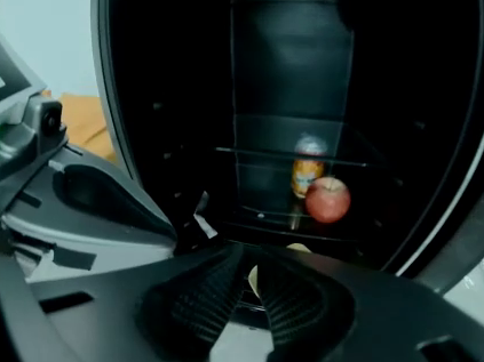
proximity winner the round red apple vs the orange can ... the round red apple
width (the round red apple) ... 7.3 centimetres
